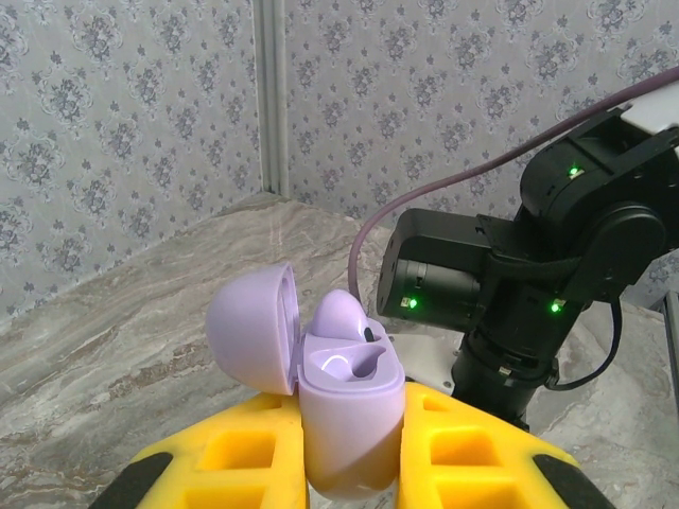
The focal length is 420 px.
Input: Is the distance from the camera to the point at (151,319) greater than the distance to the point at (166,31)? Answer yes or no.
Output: No
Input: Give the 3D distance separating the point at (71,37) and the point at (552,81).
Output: From the point at (71,37) to the point at (552,81) it is 636mm.
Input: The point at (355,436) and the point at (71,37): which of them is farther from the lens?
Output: Of the pair the point at (355,436) and the point at (71,37), the one farther out is the point at (71,37).
